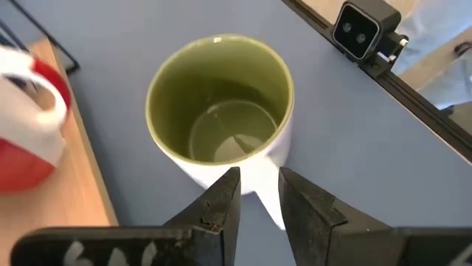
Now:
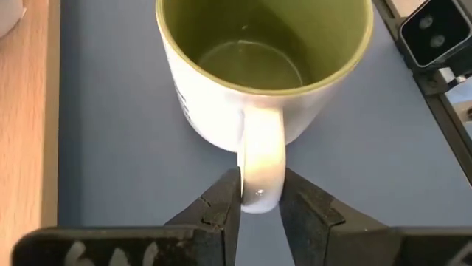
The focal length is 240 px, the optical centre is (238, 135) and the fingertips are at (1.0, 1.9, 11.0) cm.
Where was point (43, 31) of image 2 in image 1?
[81, 150]
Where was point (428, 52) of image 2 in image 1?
[359, 47]
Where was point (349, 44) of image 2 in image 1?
[283, 81]
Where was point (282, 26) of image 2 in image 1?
[235, 83]
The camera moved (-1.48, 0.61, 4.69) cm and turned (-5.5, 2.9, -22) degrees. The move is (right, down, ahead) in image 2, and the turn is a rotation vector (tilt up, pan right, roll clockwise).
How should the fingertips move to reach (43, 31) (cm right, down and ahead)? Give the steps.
Match in image 1: (81, 150)
Lens distortion: small
With the camera's turn undone = (81, 150) rotated by (5.5, -2.9, 22) degrees = (72, 63)
Shift in y = 63 - 31 = 32 px
Pixels from centre = 63 - 135 = -72 px
Depth = (focal length * move down - pixels from centre * move ahead) / shift = (240 * 0.61 - (-72) * 4.69) / 32 = (146.4 - (-337.68)) / 32 = 484.08 / 32 = 15.1 cm
Right of the camera = (x - centre x) * depth / focal length = (43 - 238) * 15.1 / 240 = -12.3 cm
Down from the camera = (y - centre y) * depth / focal length = (31 - 135) * 15.1 / 240 = -6.5 cm
From the fingertips = (right, down, depth) - fingertips = (-12.3, -6.5, 15.1) - (1.0, 1.9, 11.0) = (-13.3, -8.4, 4.1) cm
Would the fingertips close on that exact spot? no
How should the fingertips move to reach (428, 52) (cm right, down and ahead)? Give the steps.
Match in image 1: (359, 47)
Lens distortion: small
With the camera's turn undone = (359, 47) rotated by (5.5, -2.9, 22) degrees = (376, 74)
Shift in x = 376 - 428 = -52 px
Pixels from centre = 376 - 238 = 138 px
Depth = (focal length * move right - pixels from centre * move ahead) / shift = (240 * (-1.48) - 138 * 4.69) / (-52) = (-355.2 - 647.22) / (-52) = -1002.42 / (-52) = 19.3 cm
Right of the camera ~ 15.6 cm
Down from the camera ~ -6.7 cm
From the fingertips = (right, down, depth) - fingertips = (15.6, -6.7, 19.3) - (1.0, 1.9, 11.0) = (14.6, -8.6, 8.3) cm
Would the fingertips close on that exact spot? no
